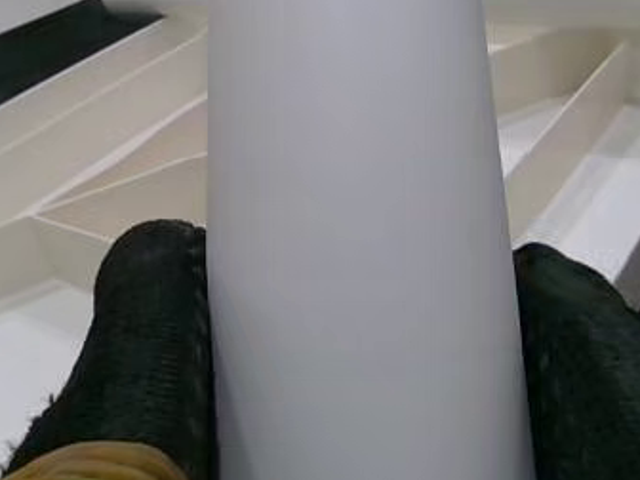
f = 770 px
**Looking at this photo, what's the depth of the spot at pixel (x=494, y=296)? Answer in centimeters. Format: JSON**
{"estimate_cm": 7.8}

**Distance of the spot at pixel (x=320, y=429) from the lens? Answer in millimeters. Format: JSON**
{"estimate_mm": 70}

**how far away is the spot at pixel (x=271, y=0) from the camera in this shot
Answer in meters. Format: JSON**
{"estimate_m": 0.082}

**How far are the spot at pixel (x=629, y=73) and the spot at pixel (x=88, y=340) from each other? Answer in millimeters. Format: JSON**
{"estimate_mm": 303}

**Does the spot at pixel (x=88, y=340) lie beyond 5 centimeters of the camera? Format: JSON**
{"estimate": true}

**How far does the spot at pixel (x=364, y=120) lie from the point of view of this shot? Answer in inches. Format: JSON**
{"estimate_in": 3.0}

